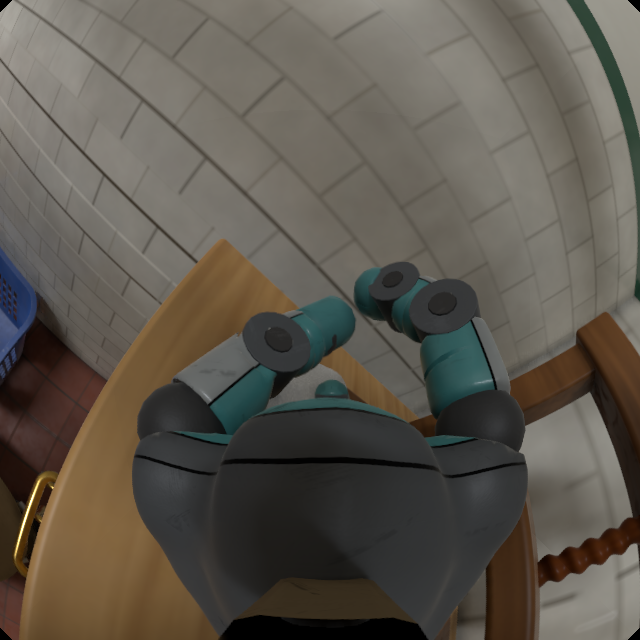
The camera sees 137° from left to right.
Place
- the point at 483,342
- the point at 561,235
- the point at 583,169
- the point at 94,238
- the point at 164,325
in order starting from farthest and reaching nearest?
the point at 94,238, the point at 561,235, the point at 583,169, the point at 164,325, the point at 483,342

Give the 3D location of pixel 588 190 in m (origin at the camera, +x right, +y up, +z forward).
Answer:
(0.425, 0.205, 0.232)

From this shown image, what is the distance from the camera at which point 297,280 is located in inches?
16.32

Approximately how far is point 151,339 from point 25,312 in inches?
33.82

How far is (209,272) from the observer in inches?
8.54

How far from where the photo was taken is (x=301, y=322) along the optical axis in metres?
0.093

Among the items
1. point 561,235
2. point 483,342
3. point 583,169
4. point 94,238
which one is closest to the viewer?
point 483,342

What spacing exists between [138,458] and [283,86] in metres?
0.360

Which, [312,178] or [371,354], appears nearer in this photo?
[312,178]

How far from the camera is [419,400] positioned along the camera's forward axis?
599 millimetres

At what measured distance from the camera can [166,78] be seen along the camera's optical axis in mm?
211

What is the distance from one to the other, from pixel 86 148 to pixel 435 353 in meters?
0.560

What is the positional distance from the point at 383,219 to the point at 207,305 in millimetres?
254

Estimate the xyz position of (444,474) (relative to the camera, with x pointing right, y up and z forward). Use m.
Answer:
(0.022, -0.028, 0.039)

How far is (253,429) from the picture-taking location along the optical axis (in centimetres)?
3.3

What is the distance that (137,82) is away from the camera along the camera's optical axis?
0.207m

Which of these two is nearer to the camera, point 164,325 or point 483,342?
point 483,342

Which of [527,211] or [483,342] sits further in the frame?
[527,211]

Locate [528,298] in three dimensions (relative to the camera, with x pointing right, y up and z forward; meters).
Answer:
(0.377, 0.039, 0.381)

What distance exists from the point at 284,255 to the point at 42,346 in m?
0.966

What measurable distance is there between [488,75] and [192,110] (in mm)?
380

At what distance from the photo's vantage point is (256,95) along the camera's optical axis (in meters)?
0.239

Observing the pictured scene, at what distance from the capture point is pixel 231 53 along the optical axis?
19.7 centimetres
